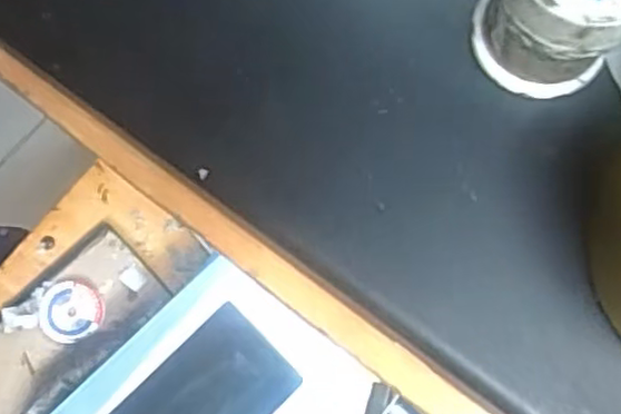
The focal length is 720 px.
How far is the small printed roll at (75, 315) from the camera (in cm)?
57.5
